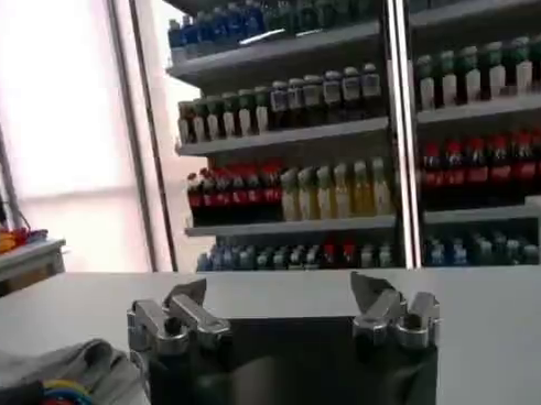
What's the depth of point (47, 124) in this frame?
Looks like 2.57 m.
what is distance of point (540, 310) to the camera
Roughly 0.44 m.
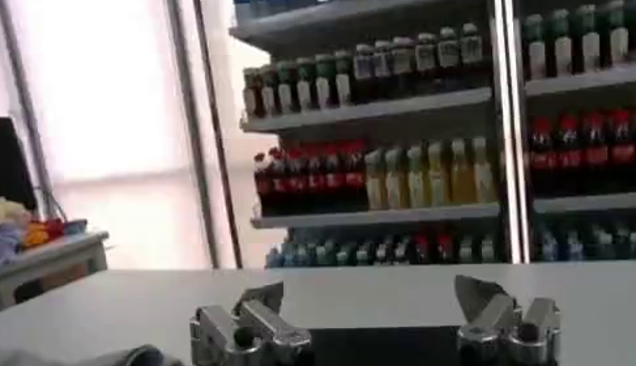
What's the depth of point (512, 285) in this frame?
Looks like 0.54 m.
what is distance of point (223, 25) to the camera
Roughly 2.22 m.
